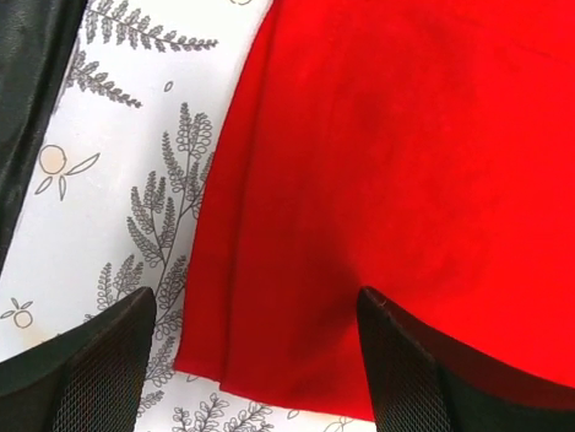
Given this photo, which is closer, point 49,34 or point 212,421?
point 49,34

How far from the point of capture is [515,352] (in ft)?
0.544

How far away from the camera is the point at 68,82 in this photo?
0.136 meters

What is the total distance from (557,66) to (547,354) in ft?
0.308

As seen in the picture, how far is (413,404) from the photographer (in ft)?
0.313

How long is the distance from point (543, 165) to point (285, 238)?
84mm

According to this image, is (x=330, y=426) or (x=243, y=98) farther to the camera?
(x=330, y=426)

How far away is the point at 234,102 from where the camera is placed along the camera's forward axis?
14.1 centimetres

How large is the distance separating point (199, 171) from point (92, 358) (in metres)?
0.068

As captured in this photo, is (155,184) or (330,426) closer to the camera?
(155,184)

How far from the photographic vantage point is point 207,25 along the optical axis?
0.450 feet

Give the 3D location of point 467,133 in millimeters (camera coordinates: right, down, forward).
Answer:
(54, -25, 149)

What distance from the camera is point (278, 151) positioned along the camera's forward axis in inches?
5.63

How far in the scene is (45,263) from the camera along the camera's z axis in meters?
0.144

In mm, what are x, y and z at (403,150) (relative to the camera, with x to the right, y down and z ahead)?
(35, -20, 147)

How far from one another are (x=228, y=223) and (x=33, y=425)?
0.086 m

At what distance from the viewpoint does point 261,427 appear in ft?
0.537

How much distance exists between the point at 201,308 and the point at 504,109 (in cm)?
11.0

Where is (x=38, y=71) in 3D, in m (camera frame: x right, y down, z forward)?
(-0.072, -0.041, 0.135)

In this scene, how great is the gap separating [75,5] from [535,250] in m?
0.159

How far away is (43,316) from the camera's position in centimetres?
14.7
